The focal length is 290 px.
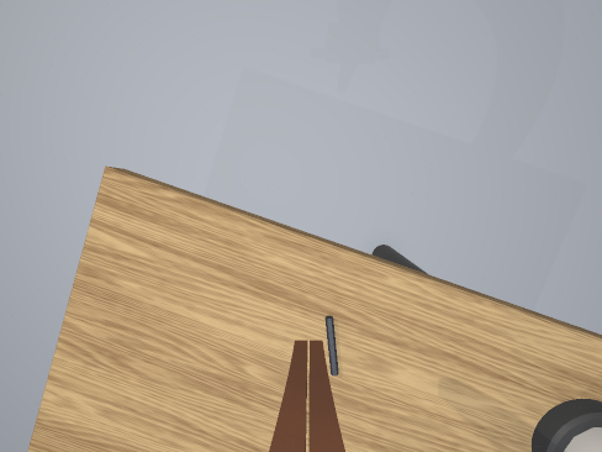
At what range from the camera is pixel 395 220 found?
1.10 m

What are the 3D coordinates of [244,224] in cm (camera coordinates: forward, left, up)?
(26.7, 5.1, 0.3)

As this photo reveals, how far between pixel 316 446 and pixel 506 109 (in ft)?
4.30

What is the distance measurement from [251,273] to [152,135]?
1090mm

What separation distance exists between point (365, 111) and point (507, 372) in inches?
38.80

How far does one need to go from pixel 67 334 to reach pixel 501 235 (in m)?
1.27

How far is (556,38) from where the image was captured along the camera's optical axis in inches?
39.15

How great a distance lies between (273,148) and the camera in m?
1.11

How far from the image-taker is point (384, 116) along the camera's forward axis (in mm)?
1066

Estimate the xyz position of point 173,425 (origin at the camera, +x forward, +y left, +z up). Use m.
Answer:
(0.293, 0.124, -0.195)

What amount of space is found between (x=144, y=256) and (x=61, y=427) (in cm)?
19.8

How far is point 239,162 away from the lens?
112.3cm

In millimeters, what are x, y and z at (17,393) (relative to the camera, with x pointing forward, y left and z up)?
(1294, 1207, -710)

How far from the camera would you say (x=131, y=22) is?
109.8 cm

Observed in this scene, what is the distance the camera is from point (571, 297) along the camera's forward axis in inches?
42.65

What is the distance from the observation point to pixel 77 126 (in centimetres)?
115.5

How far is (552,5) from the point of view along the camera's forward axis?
0.98 meters
